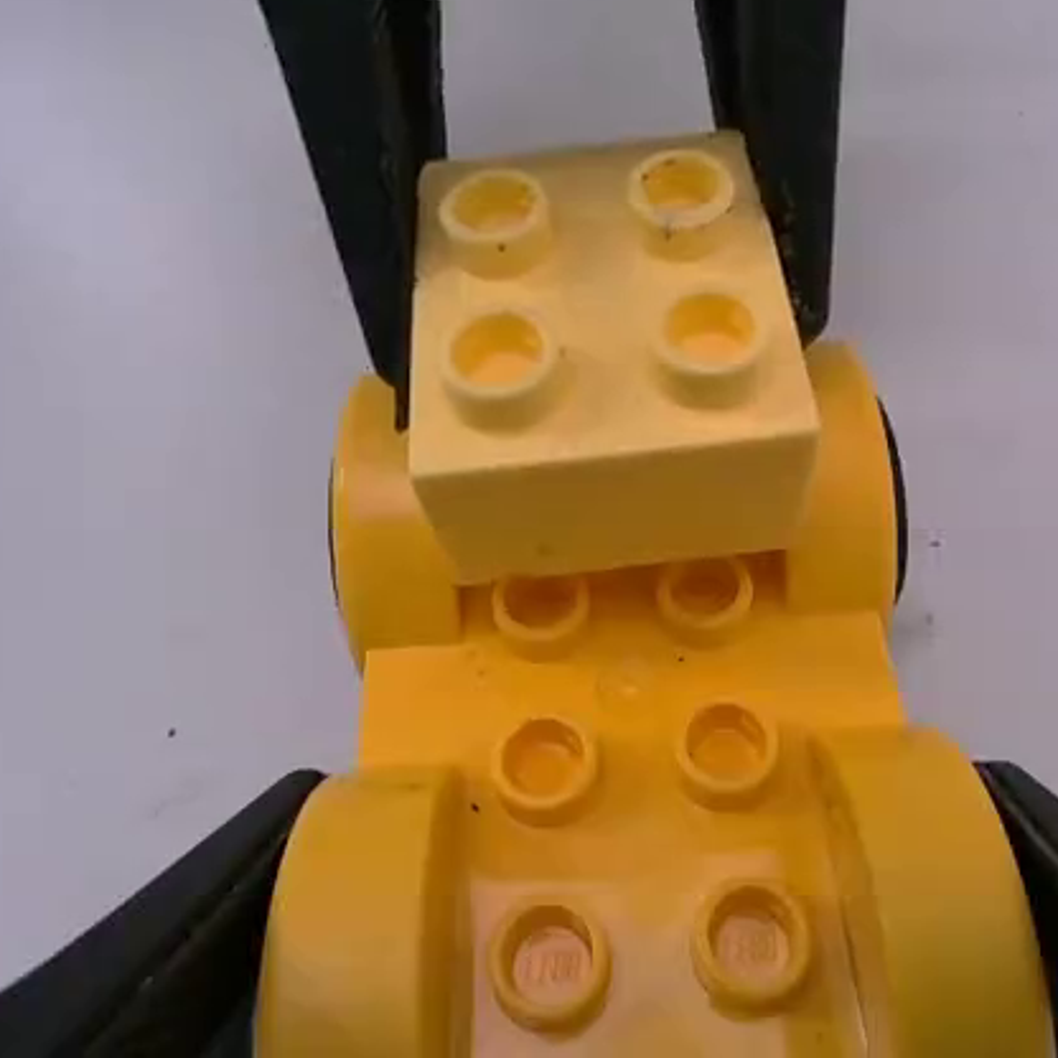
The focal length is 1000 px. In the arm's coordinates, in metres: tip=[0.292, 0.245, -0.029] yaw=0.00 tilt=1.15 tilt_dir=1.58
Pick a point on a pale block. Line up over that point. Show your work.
Pale block: at (606, 347)
Going straight down, the gripper lands at: (664, 825)
Gap right in the picture: about -0.004 m
Gap up in the picture: about 0.028 m
Picture right, in the arm's axes = (cos(yaw), sin(yaw)) = (cos(0.00), sin(0.00)) = (1.000, 0.000)
Picture up, in the arm's axes = (-sin(yaw), cos(yaw)) = (0.000, 1.000)
Move = gap right * picture right + gap up * picture up = -0.004 * (1.000, 0.000) + 0.028 * (0.000, 1.000) = (-0.004, 0.028) m
Goal = tip + move = (0.292, 0.245) + (-0.004, 0.028) = (0.288, 0.273) m
Distance to move = sqrt((-0.004)^2 + 0.028^2) = 0.028 m
Lined up to begin with (within 0.02 m)? 0.028 >= 0.02, so no
